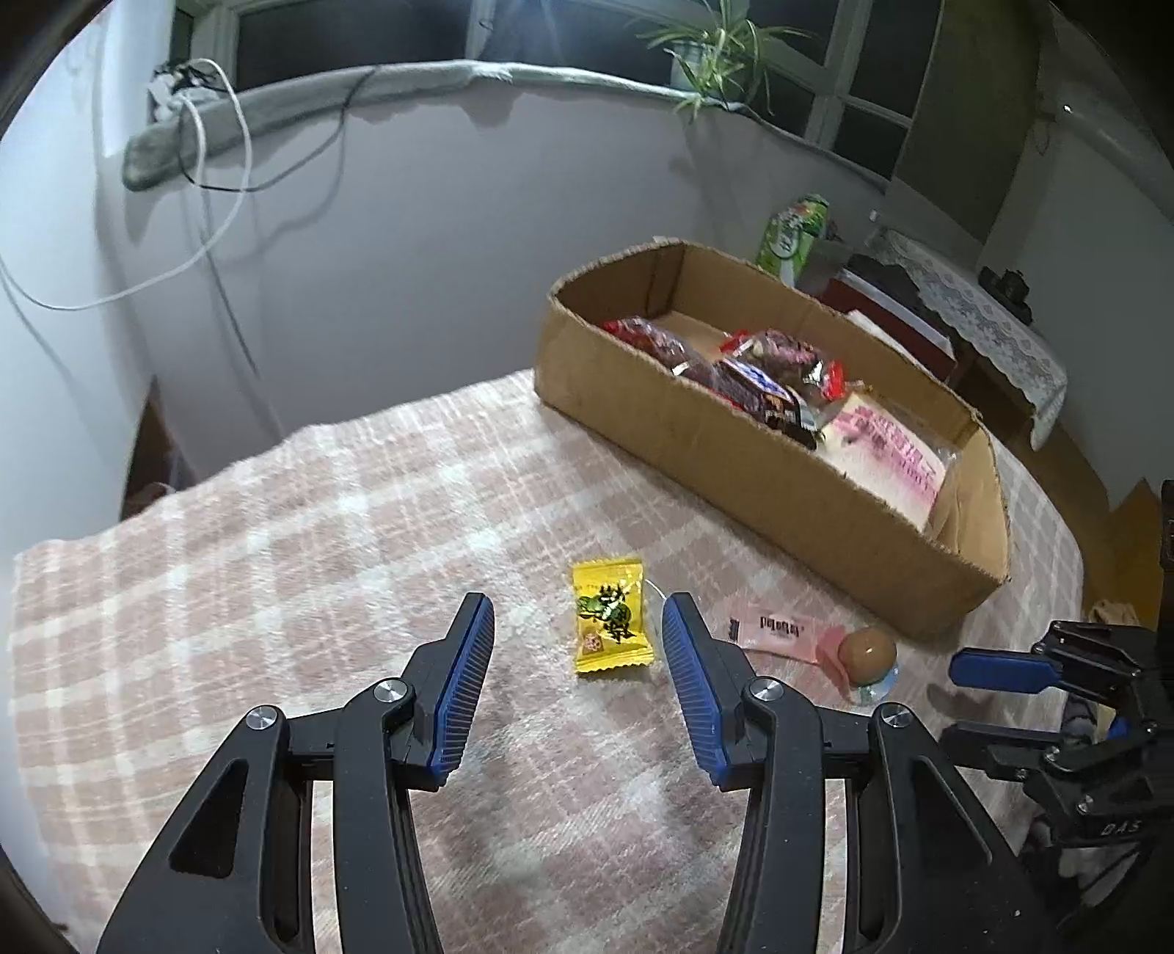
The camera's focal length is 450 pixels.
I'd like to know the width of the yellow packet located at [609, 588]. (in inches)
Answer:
1.0 in
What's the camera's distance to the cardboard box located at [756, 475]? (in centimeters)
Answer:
17.5 cm
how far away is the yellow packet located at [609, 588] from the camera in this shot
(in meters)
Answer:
0.167 m
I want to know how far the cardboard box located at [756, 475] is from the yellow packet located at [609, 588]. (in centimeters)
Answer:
7.5 cm
